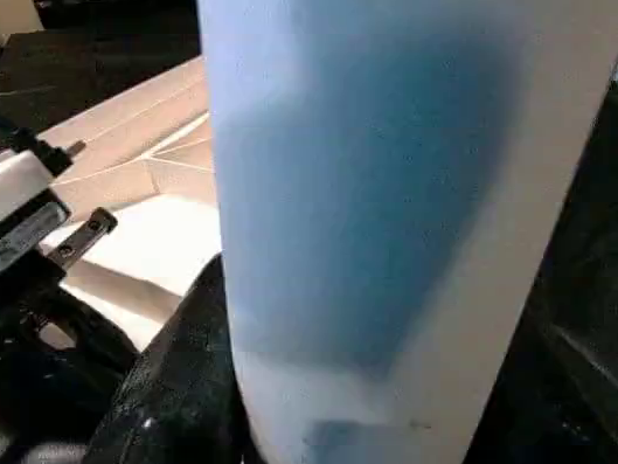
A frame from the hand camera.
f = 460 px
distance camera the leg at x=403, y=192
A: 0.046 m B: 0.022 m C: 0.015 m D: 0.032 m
A
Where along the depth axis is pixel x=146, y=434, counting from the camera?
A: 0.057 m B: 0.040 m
A
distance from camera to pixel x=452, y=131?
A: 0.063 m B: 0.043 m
B
